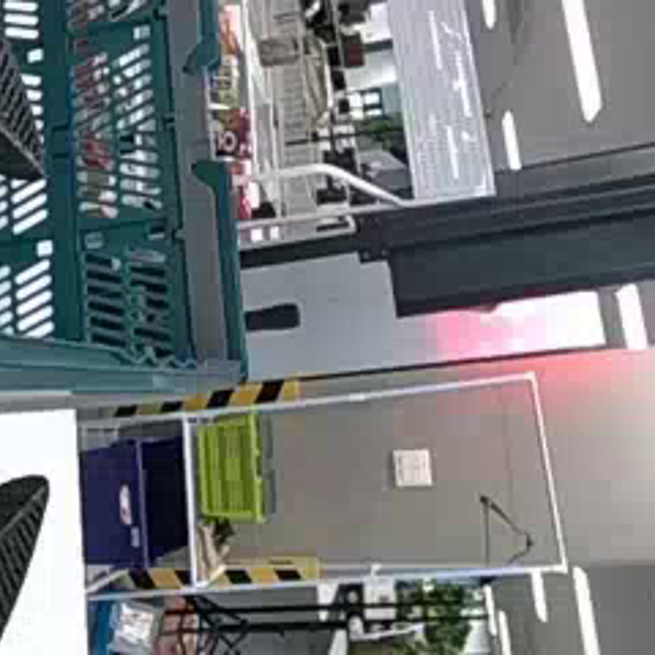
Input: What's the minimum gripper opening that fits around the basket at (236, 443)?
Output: Maybe 0.24 meters.
